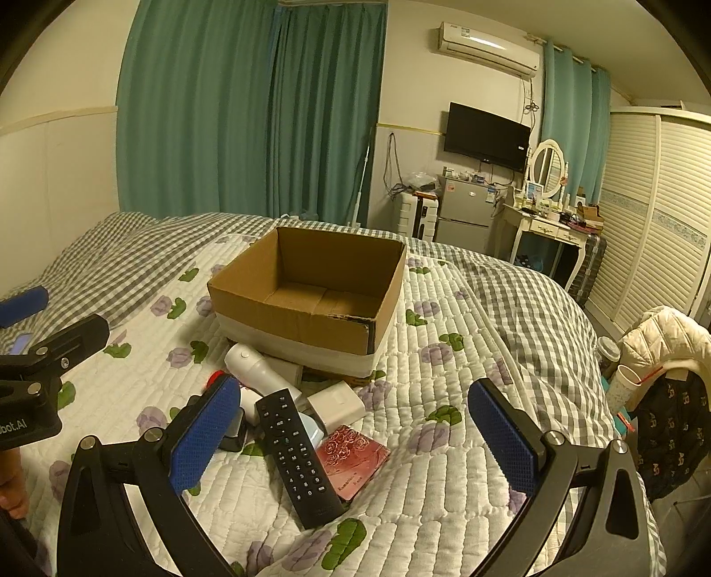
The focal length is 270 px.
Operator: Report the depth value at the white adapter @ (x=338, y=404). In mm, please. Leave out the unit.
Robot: 290
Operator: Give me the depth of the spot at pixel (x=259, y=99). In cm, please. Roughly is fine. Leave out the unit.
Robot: 169
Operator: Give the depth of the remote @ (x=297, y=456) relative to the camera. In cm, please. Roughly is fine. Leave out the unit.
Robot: 22
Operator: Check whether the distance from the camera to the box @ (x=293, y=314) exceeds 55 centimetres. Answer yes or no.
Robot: no
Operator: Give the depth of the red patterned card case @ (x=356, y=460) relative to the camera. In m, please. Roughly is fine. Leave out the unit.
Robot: 0.24
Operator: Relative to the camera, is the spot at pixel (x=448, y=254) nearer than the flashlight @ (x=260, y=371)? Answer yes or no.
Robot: no
